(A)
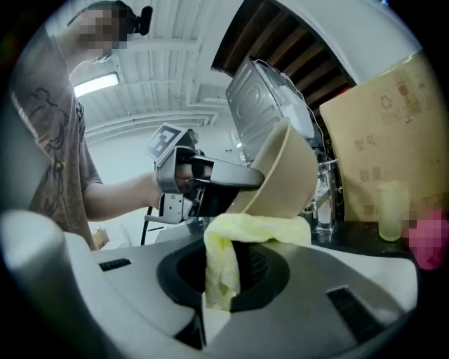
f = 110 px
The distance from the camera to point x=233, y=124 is 2.7 meters.
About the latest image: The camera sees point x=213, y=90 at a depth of 1.6 meters.
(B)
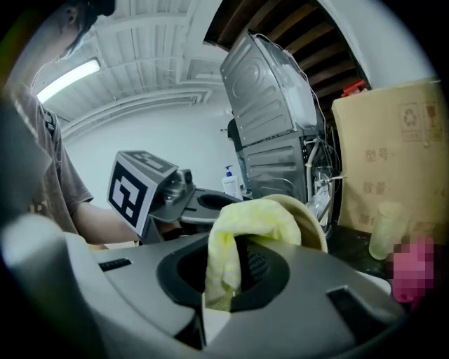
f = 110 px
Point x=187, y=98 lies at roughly 1.9 meters from the camera.
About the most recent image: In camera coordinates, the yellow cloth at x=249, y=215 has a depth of 0.1 meters.
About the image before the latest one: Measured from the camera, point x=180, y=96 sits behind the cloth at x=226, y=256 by 1.7 meters.
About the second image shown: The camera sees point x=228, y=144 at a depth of 2.4 meters.
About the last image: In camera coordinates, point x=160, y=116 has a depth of 1.8 meters.
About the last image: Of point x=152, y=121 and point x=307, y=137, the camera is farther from point x=152, y=121.
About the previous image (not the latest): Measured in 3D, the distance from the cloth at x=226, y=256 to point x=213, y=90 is 2.3 meters.
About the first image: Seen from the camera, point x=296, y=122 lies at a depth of 0.5 meters.
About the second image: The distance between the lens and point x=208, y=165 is 2.2 meters.
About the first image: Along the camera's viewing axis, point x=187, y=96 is 1.5 meters out.
